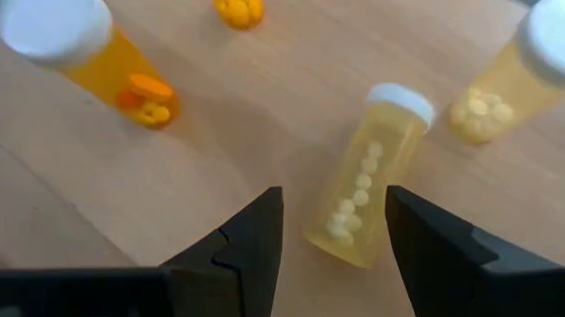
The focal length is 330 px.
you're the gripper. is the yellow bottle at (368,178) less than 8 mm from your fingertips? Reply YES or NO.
NO
